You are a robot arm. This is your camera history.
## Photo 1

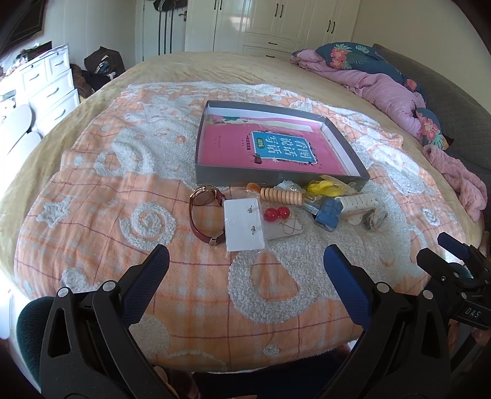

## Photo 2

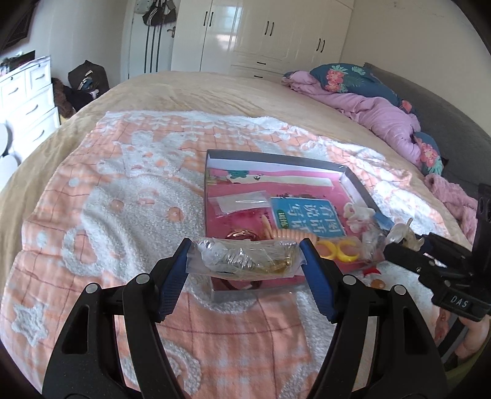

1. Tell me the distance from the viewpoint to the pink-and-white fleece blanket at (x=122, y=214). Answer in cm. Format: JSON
{"answer_cm": 21.4}
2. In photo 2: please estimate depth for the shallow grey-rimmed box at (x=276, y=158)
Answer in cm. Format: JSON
{"answer_cm": 33.7}
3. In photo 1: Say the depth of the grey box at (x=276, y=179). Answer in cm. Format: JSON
{"answer_cm": 27.2}
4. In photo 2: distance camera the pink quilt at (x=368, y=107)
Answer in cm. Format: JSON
{"answer_cm": 94.8}
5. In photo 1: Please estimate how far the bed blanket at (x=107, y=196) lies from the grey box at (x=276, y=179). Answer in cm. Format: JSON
{"answer_cm": 25.2}
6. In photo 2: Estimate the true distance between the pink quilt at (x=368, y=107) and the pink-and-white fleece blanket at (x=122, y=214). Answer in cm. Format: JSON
{"answer_cm": 136.0}
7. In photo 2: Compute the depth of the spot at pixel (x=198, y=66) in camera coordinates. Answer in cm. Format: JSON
{"answer_cm": 199.2}
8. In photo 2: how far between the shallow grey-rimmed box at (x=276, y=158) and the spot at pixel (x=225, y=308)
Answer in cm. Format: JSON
{"answer_cm": 26.2}
